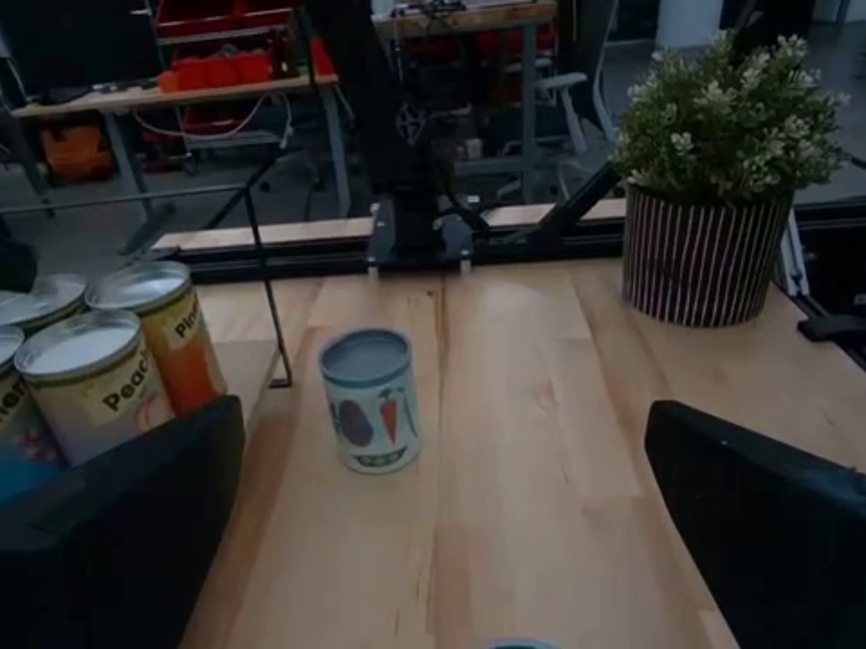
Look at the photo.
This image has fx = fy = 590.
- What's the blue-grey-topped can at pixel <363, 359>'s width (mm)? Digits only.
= 61
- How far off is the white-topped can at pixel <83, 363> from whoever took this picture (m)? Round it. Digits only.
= 0.31
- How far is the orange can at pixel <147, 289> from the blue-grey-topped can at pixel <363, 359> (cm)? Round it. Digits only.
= 15
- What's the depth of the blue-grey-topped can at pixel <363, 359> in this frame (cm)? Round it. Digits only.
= 40
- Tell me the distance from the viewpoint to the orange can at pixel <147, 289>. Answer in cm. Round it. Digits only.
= 38
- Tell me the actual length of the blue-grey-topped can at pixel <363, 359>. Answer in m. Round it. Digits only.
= 0.10
